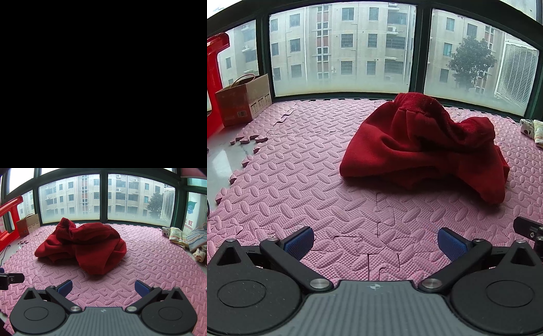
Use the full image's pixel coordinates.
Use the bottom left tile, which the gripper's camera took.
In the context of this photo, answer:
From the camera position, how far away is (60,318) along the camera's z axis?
43mm

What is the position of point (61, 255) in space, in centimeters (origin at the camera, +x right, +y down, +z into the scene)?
(-12.6, -0.5, 27.5)

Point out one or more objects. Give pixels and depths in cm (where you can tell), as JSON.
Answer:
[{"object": "wall panel", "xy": [190, 224]}, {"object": "pink foam mat", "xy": [149, 265], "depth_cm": 27.6}]

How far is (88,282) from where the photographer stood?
8.76 inches

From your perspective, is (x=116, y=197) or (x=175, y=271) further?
(x=116, y=197)

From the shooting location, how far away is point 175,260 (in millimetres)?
292

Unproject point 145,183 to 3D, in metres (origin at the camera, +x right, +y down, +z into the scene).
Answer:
(0.308, -0.542, 0.503)

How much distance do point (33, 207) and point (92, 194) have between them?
57.9 centimetres

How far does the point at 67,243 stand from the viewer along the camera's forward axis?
0.910 ft

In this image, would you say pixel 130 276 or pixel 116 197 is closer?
pixel 130 276

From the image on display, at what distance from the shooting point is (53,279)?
224mm

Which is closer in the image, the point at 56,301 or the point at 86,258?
the point at 56,301

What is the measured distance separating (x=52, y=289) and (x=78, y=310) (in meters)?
0.039

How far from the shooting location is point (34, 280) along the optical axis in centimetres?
21.5

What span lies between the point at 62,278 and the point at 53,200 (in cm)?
73.4

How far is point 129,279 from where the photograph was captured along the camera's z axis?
23.1cm

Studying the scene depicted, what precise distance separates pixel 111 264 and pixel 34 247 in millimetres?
385

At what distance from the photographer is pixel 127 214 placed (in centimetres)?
66.8
